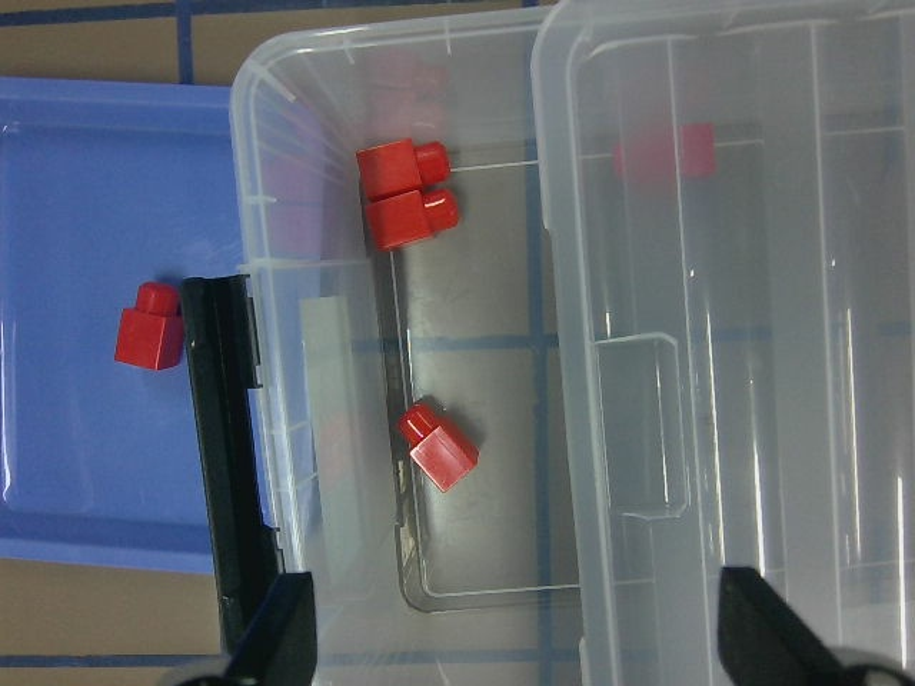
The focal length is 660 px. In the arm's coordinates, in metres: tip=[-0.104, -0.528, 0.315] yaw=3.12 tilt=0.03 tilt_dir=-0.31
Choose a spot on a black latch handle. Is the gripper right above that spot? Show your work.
Black latch handle: at (230, 429)
Where the gripper would land: (493, 383)
Offset right in the image ≈ -0.124 m
Offset up in the image ≈ 0.005 m, after correcting for the viewing angle (in raw pixels, the point is below the landing spot)
Image right, in the arm's axes = (cos(yaw), sin(yaw)) = (cos(3.12), sin(3.12)) = (-1.000, 0.022)
Image up, in the arm's axes = (-sin(yaw), cos(yaw)) = (-0.022, -1.000)
Move = offset right * image right + offset up * image up = -0.124 * (-1.000, 0.022) + 0.005 * (-0.022, -1.000) = (0.124, -0.008) m
Goal = tip + move = (-0.104, -0.528) + (0.124, -0.008) = (0.020, -0.536) m
Length of the move = sqrt(0.124^2 + (-0.008)^2) = 0.124 m
Lined up (within 0.02 m)? 0.124 >= 0.02, so no
